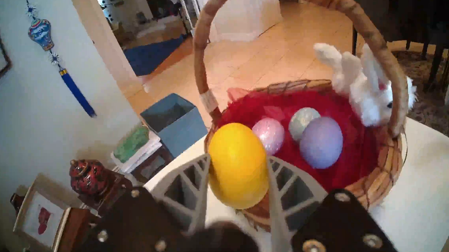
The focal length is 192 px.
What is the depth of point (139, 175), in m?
1.190
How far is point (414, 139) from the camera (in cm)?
30.3
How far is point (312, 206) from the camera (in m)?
0.075
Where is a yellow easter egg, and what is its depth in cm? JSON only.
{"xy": [237, 166], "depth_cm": 11.6}
